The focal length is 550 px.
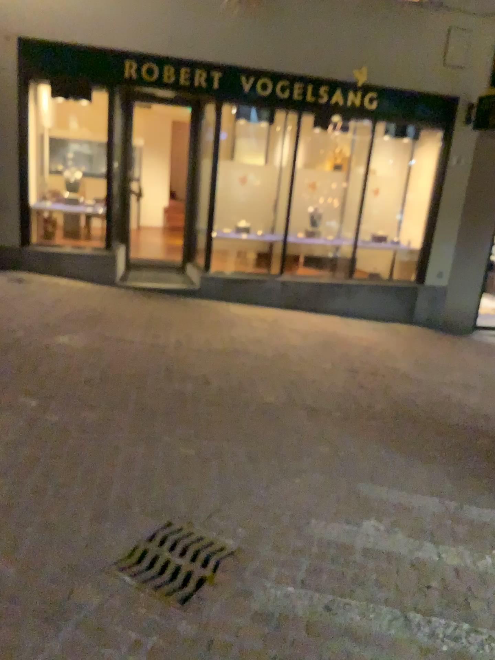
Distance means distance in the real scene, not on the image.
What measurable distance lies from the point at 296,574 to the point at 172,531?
0.60 metres

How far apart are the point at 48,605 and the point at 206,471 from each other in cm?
134

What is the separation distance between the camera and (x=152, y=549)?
2.39m

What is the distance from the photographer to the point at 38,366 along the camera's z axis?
14.4 ft

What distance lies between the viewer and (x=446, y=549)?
9.04ft

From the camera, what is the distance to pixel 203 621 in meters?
1.99

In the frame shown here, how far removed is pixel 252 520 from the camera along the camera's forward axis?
9.04 ft

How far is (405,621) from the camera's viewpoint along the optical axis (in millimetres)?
2133

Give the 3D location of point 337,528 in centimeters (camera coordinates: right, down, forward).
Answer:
(46, 104, 280)

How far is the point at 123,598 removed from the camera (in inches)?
81.1

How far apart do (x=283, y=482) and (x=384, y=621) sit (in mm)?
1181

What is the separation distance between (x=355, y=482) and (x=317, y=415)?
3.68ft

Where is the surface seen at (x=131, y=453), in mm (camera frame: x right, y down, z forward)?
(-669, 762, 3223)

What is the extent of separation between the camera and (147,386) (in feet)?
14.5

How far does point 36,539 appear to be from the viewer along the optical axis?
2.30m

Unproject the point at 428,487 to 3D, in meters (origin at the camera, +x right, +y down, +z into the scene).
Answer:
(1.16, 1.05, 3.55)
